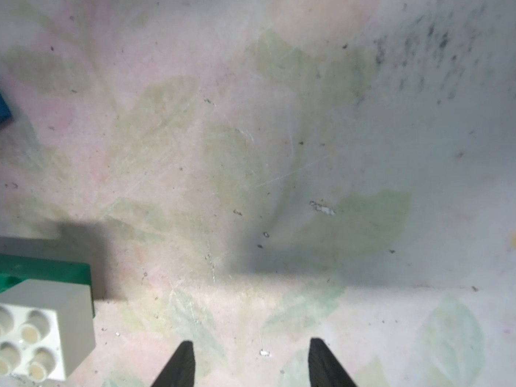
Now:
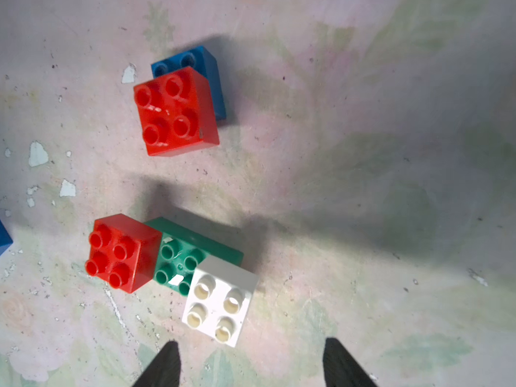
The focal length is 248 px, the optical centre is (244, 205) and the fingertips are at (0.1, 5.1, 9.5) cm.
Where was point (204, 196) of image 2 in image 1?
[25, 213]
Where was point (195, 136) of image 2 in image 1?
out of view
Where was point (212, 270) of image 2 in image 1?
[4, 299]
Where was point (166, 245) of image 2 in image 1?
out of view
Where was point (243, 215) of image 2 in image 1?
[72, 220]
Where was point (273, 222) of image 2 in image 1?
[104, 218]
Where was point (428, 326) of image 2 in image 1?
[296, 278]
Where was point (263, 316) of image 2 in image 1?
[135, 326]
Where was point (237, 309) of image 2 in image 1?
[39, 335]
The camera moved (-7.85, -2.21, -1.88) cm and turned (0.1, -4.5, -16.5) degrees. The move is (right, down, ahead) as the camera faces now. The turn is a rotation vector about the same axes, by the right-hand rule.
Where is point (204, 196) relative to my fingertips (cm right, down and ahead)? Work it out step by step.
Match in image 1: (25, 213)
Lens distortion: small
Corrected for the turn = (25, 213) rotated by (-0.1, 4.5, 16.5) degrees = (63, 157)
Disparity in x = 63 - 204 = -141 px
Pixels from centre = 63 - 244 = -181 px
Depth = (focal length · move right - pixels from centre · move ahead) / disparity = (248 · (-7.85) - (-181) · (-1.88)) / (-141) = (-1946.8 - 340.28) / (-141) = -2287.08 / (-141) = 16.2 cm
Right of the camera = (x - centre x) · depth / focal length = (204 - 244) · 16.2 / 248 = -2.6 cm
Down from the camera = (y - centre y) · depth / focal length = (196 - 205) · 16.2 / 248 = -0.6 cm
Offset = (right, down, depth) - fingertips = (-2.6, -0.6, 16.2) - (0.1, 5.1, 9.5) = (-2.7, -5.7, 6.7) cm
Would closing now pinch that exact spot? no
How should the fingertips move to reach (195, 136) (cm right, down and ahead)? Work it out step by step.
Match in image 1: out of view, so can't triangulate
Depth ≈ 11.6 cm
Right of the camera ≈ -2.3 cm
Down from the camera ≈ -3.0 cm
Offset = (right, down, depth) - fingertips = (-2.3, -3.0, 11.6) - (0.1, 5.1, 9.5) = (-2.4, -8.1, 2.1) cm
Would closing now pinch that exact spot? no
